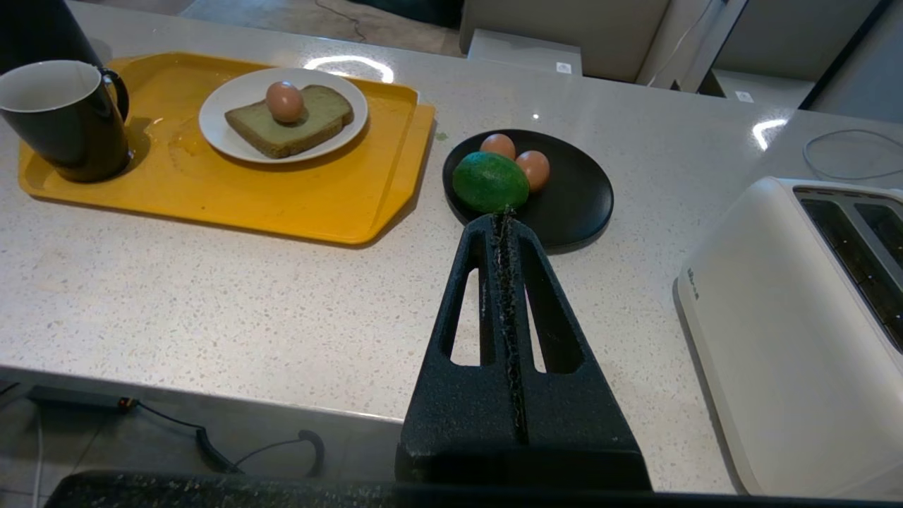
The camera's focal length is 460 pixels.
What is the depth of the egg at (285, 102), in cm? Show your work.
True span ~ 5.2 cm
Endpoints: (275, 82), (294, 121)
Apparent span = sqrt((294 - 275)**2 + (121 - 82)**2) = 43 px
Distance = focal length * true span / apparent span = 460 * 5.2 / 43 = 55.6 cm
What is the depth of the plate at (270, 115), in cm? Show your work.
True span ~ 20.3 cm
Endpoints: (199, 115), (367, 115)
Apparent span = 367 - 199 = 168 px
Distance = focal length * true span / apparent span = 460 * 20.3 / 168 = 55.6 cm
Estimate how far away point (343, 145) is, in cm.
54.0
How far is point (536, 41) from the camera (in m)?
1.981
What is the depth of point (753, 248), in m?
0.353
